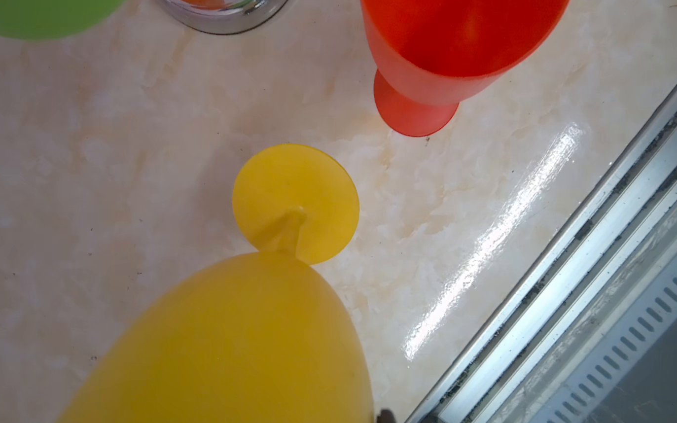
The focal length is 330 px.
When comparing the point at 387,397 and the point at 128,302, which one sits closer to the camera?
the point at 387,397

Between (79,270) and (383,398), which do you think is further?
(79,270)

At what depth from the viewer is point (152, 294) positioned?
333 mm

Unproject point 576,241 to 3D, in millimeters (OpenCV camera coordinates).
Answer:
(219, 26, 283)

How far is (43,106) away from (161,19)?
0.134m

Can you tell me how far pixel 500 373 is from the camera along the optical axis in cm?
29.2

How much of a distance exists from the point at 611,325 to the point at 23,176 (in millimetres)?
561

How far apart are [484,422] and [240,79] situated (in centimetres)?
37.5

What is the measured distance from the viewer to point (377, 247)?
301 millimetres

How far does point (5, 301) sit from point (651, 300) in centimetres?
61.5

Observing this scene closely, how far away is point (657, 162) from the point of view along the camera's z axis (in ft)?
0.869

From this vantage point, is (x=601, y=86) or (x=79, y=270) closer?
(x=601, y=86)

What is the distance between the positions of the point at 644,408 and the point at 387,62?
0.376m

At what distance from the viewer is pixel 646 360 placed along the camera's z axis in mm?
270

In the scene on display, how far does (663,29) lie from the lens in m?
0.259

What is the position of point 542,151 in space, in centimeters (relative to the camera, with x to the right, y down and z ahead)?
(17.8, -4.9, 27.7)

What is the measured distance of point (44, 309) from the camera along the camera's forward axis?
0.349 meters

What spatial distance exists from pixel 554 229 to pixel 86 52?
44.1 cm

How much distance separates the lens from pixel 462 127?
286 mm

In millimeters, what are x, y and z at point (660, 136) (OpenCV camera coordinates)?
(283, -62, 269)

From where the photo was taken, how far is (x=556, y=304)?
282 mm
